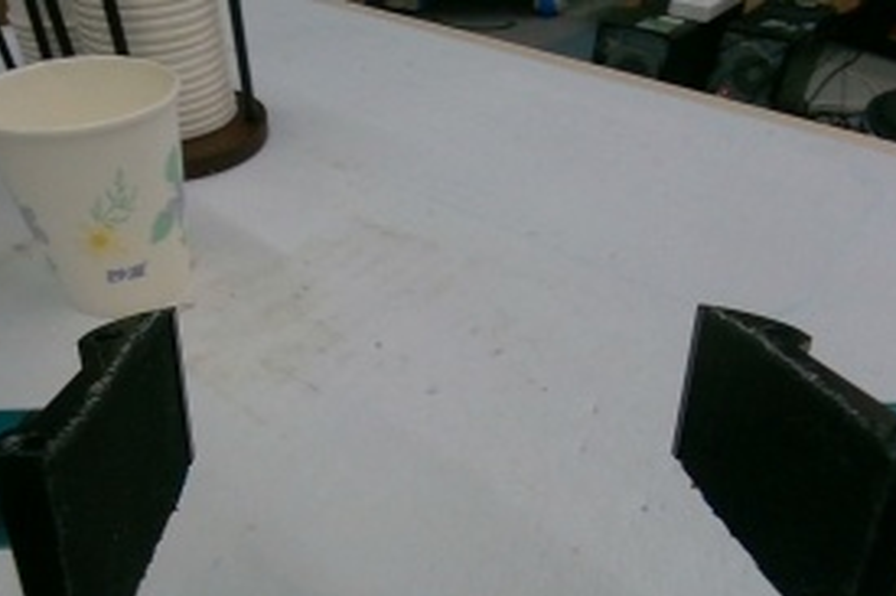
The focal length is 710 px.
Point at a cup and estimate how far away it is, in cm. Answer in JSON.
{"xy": [76, 102], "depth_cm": 27.6}
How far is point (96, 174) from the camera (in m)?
0.240
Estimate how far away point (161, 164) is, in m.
0.252
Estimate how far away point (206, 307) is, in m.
0.290
